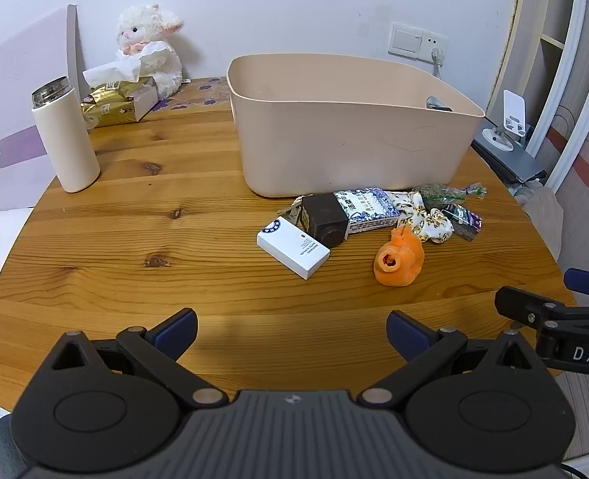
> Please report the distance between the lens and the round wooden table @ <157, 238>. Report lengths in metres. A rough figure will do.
0.27 meters
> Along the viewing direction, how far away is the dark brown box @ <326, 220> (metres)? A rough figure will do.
0.25 meters
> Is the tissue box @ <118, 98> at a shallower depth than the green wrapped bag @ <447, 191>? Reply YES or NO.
NO
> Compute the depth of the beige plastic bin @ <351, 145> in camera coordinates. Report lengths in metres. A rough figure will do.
0.26 meters
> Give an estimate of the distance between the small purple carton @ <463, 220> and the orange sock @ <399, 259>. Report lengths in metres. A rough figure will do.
0.12 meters
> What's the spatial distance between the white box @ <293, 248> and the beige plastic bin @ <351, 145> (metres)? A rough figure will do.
0.11 meters
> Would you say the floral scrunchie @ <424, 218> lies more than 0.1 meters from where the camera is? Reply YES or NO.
YES
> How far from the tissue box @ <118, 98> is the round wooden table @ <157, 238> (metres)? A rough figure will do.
0.35 meters
